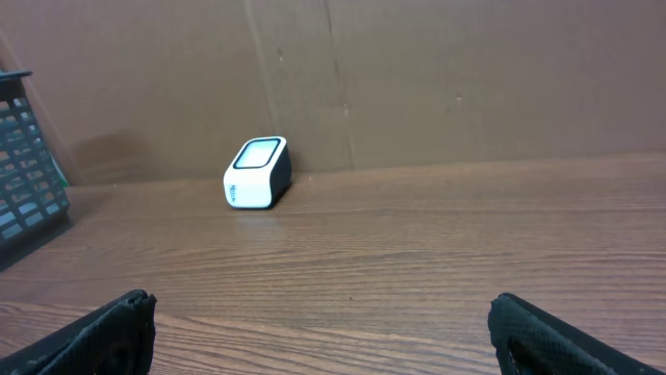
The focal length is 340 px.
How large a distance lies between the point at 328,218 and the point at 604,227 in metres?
0.337

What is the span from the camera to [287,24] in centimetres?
56.7

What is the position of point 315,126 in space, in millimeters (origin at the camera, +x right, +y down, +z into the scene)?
(-27, -111, 636)

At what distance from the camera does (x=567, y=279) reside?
319mm

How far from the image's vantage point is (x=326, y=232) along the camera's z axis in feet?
1.543

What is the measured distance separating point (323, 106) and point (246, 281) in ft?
1.132

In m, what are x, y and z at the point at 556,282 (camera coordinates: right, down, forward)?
(0.215, 0.092, 0.318)

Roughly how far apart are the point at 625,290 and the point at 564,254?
0.059m

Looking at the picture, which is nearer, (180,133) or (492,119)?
(492,119)

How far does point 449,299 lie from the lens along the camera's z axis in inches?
12.78

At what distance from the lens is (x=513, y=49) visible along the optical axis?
1.630 feet

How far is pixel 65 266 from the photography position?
1.685 ft

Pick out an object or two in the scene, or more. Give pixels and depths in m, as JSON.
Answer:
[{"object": "basket", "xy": [25, 156], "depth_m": 0.561}, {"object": "brown cardboard wall", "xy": [437, 72], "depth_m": 0.538}]

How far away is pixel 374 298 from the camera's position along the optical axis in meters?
0.343

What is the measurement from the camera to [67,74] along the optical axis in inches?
29.25

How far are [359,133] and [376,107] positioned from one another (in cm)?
5.7

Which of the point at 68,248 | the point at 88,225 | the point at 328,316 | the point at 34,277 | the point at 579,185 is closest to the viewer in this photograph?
the point at 328,316

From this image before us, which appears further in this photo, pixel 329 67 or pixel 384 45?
pixel 329 67
